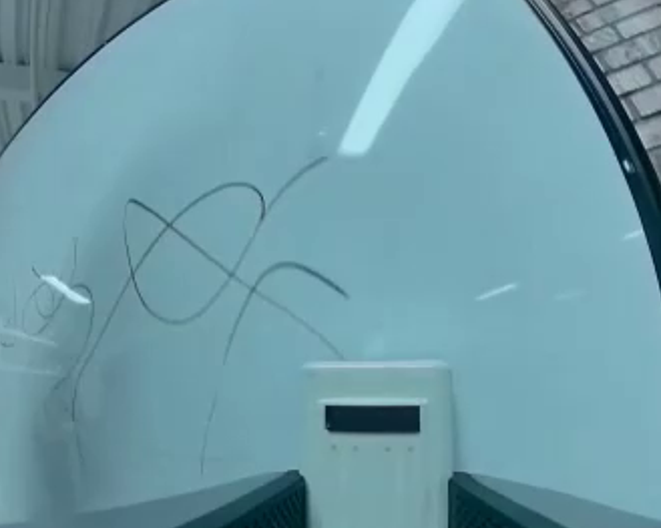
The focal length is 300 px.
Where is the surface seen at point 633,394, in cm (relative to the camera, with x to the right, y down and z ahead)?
(12.8, 5.0, 8.2)

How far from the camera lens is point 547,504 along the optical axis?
1.80 inches

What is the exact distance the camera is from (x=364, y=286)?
0.14 m

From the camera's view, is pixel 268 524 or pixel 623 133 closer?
pixel 268 524

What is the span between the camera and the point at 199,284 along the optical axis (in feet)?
0.57

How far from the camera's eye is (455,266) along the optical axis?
0.418 feet

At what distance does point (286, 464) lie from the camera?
0.404ft

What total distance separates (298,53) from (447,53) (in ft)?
0.35

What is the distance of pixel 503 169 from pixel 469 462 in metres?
0.14

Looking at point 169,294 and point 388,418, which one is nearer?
point 388,418

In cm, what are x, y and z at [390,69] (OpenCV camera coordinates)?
(3.3, -12.5, 18.1)

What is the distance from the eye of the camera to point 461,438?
10.2cm

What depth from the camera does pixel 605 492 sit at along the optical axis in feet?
0.23

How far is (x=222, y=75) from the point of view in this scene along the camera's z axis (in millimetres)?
241

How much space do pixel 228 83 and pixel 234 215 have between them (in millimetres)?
130

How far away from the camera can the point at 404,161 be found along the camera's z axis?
15.4 cm

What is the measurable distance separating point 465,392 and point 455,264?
0.06m

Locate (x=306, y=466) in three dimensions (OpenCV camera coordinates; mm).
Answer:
(-10, 66, 87)

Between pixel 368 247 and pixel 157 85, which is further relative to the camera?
pixel 157 85

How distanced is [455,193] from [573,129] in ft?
0.26

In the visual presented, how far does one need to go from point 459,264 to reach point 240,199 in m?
0.13

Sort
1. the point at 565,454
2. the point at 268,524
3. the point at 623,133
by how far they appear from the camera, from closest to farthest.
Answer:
the point at 268,524
the point at 565,454
the point at 623,133

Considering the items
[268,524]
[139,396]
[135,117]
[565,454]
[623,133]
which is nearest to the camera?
[268,524]
